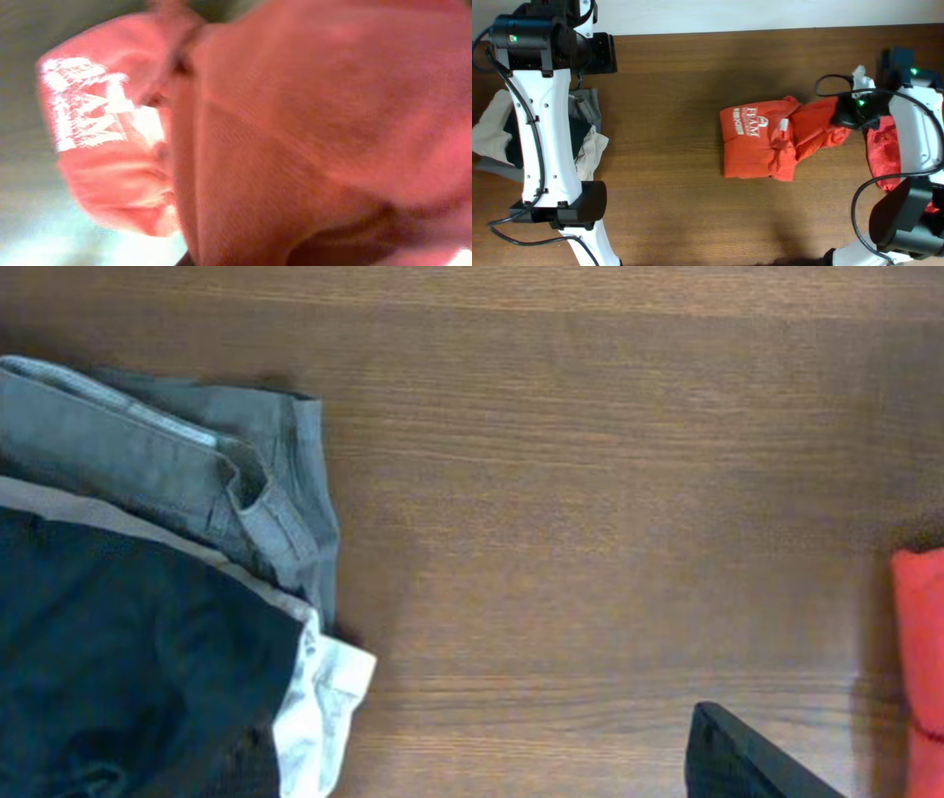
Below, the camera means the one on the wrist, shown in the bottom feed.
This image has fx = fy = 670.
Q1. how far past the black garment at [31, 645] is point [525, 422], depth-wise
A1. By about 0.12 m.

Q2. Camera-to-point [316, 493] range?
A2. Approximately 0.42 m.

Q3. Of point [237, 619] and point [408, 329], is the latter farther from the camera?
A3. Yes

